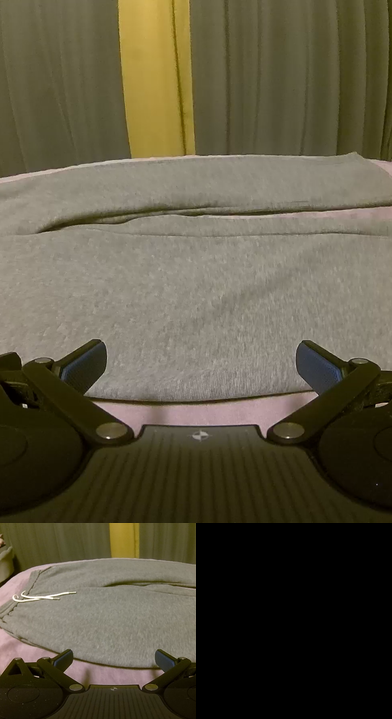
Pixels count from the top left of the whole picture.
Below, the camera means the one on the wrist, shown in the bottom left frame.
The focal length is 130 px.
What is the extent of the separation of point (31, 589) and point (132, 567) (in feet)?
1.329

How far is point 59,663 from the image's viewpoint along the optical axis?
0.105 meters

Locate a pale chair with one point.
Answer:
(0, 569)

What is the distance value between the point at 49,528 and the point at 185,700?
4.778ft

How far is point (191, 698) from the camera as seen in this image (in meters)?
0.041

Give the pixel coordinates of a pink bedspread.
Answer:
(10,648)

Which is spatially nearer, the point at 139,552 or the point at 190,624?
the point at 190,624

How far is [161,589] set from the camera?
0.337m

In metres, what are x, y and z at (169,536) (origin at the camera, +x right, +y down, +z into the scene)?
(0.654, -0.827, 0.887)

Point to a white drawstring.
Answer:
(42,597)

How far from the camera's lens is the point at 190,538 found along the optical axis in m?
0.826

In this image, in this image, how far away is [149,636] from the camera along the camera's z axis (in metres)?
0.220

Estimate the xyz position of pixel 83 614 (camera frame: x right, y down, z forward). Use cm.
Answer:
(-3.3, -1.5, 28.6)

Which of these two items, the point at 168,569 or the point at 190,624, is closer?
the point at 190,624

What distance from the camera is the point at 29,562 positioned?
1269 millimetres

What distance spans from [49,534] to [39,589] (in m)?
1.017

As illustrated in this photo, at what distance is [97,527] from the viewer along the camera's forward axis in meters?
0.942

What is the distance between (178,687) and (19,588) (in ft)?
2.006

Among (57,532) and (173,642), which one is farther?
(57,532)

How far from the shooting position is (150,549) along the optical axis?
1.034 metres

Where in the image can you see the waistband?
[10,607]
